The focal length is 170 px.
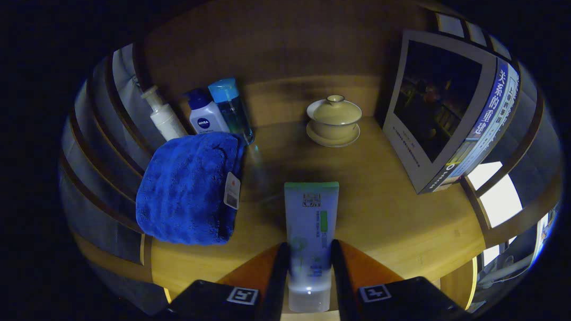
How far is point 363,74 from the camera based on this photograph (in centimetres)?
25.1

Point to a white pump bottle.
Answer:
[164, 118]

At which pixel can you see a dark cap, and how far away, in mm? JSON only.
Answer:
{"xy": [196, 98], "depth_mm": 234}

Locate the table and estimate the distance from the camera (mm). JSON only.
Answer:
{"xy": [389, 213], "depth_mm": 185}

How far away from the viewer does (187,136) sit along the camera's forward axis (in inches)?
10.54

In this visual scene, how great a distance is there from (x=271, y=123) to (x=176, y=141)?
0.186 metres

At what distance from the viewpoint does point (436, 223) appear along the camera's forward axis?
0.507 ft

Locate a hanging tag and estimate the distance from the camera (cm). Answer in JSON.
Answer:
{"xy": [232, 190], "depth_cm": 21.9}

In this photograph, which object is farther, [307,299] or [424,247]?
[424,247]

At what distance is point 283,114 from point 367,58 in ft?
0.655

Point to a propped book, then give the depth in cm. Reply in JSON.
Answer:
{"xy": [445, 112], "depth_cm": 12.4}

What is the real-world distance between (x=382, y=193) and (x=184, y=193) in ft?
0.862

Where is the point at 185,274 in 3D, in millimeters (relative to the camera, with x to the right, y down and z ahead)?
(-155, 176, 163)

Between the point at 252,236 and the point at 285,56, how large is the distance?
0.305 m

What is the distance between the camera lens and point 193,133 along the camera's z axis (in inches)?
13.76

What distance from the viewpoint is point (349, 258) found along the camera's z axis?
95mm

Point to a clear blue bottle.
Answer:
[233,109]

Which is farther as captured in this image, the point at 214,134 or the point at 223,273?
the point at 214,134

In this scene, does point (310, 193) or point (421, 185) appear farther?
point (421, 185)

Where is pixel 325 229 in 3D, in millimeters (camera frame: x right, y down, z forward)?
(29, 59, 118)

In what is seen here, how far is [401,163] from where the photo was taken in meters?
0.236

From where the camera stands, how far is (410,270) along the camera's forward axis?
12.3 cm

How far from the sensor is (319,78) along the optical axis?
26.5 centimetres
